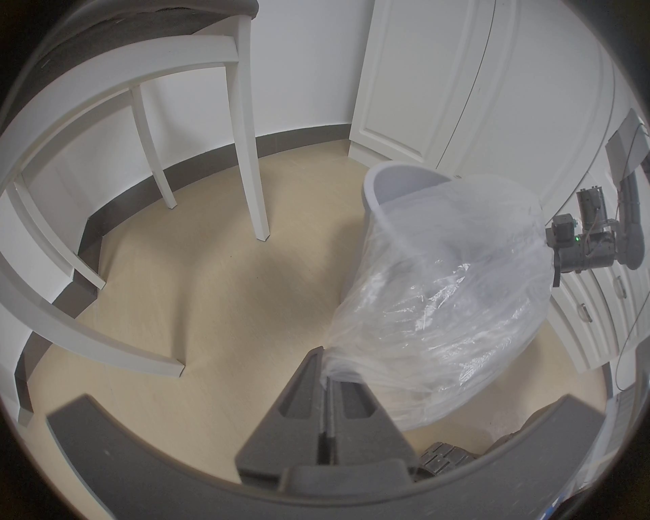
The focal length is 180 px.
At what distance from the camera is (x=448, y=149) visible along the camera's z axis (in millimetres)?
431

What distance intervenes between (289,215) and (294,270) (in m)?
0.180

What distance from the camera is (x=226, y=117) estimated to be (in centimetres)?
46.0

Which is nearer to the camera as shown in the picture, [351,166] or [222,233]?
[222,233]

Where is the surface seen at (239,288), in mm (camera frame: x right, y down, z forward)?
(-175, 58, 335)

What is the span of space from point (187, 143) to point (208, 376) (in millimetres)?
683

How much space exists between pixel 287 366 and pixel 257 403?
0.081 metres

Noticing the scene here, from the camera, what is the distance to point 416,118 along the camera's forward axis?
444mm

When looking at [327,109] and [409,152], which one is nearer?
[409,152]

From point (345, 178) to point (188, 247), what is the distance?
22.42 inches

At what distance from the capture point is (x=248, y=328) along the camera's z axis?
0.293 meters

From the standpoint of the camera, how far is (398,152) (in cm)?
56.4

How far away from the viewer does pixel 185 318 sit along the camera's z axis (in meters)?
0.280

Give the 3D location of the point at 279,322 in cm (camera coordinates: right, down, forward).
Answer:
(-8.3, 11.6, 30.8)

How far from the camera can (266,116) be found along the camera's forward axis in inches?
21.85

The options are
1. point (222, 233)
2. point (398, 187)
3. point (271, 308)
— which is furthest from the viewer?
point (222, 233)

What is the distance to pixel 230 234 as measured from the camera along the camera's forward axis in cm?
41.2

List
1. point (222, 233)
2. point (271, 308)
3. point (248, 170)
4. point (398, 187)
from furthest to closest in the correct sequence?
point (222, 233)
point (271, 308)
point (248, 170)
point (398, 187)

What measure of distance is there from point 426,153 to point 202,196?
77.3 centimetres

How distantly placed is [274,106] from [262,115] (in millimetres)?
61

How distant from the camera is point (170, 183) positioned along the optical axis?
0.468m

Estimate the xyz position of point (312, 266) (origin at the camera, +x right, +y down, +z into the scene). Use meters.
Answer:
(-0.027, 0.014, 0.388)

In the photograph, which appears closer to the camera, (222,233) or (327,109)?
(222,233)
